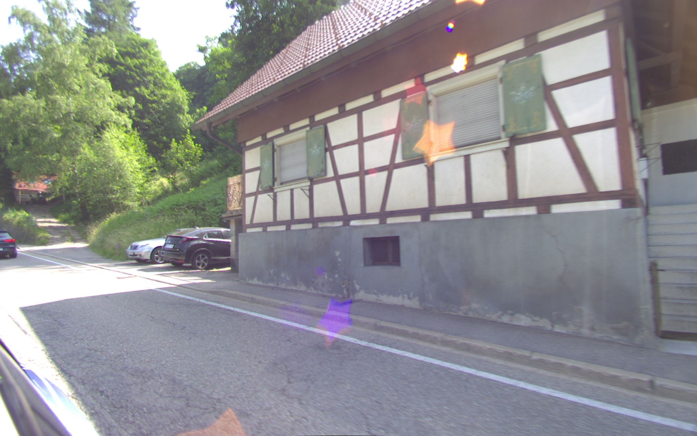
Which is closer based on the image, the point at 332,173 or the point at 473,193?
the point at 473,193

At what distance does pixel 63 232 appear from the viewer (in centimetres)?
3358

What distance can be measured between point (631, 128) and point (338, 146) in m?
4.51

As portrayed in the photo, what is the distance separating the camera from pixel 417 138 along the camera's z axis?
5923mm

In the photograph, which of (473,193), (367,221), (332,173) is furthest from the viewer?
(332,173)

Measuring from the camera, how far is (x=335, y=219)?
712 cm

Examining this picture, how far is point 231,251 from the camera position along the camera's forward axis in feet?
42.6

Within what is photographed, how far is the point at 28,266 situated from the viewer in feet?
52.0

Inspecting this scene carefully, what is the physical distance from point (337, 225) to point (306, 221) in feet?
2.84

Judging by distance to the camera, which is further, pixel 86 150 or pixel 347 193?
pixel 86 150

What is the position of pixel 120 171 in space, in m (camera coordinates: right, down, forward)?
(-18.80, -3.73, 30.57)

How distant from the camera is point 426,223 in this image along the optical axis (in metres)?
5.81

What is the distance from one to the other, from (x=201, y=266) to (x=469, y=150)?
1029cm

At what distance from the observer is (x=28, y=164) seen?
101ft

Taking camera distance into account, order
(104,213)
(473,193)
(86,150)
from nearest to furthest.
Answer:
1. (473,193)
2. (86,150)
3. (104,213)

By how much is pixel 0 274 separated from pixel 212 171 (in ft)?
82.9

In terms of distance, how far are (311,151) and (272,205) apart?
68.1 inches

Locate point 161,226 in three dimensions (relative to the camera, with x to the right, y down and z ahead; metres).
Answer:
(-8.96, 0.45, 17.89)

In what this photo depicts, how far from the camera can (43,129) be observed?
31.8m

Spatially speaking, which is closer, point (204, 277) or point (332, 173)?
point (332, 173)

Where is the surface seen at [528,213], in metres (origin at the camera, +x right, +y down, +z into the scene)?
(2.48, -0.04, 4.85)

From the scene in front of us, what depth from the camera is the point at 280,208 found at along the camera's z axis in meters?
8.25

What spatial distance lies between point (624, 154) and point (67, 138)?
39704 millimetres
